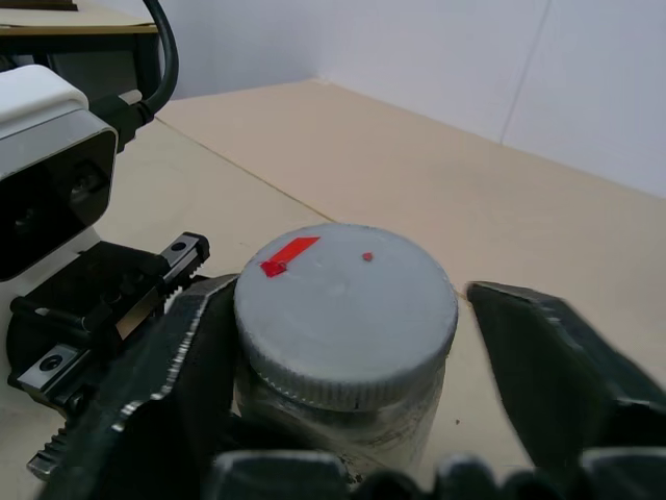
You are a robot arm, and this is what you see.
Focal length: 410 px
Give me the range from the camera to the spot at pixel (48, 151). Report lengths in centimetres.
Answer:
10.0 cm.
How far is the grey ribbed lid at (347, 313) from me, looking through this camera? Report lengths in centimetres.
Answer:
8.0 cm.
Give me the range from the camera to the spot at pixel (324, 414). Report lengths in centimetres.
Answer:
7.8 cm.
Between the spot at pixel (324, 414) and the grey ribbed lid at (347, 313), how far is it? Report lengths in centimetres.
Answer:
2.0 cm.
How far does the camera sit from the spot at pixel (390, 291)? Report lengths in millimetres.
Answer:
86 mm.
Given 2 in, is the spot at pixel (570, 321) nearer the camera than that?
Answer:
No.
